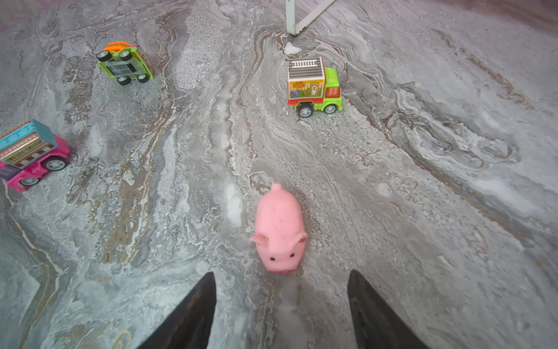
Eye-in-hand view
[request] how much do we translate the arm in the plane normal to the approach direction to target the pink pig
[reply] Left by 0.0 cm, up by 0.4 cm
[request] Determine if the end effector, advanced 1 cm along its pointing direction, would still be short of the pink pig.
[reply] Yes
